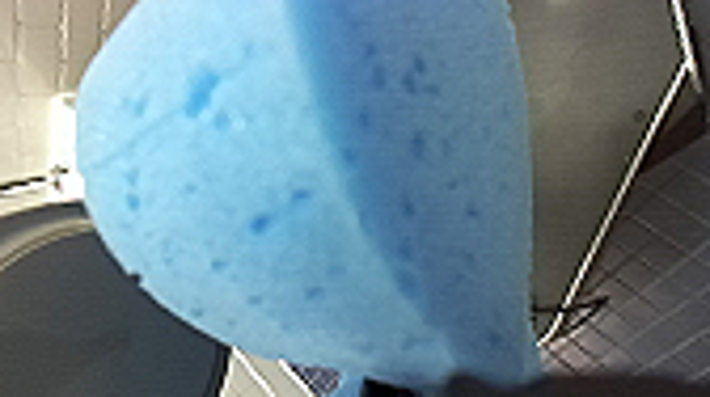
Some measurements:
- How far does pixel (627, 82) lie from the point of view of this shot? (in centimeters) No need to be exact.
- 36 centimeters
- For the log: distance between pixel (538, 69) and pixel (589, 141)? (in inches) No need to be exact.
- 4 inches
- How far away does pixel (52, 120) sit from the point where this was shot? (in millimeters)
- 857 millimeters
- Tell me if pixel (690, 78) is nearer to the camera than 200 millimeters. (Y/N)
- N
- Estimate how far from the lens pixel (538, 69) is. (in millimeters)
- 396 millimeters
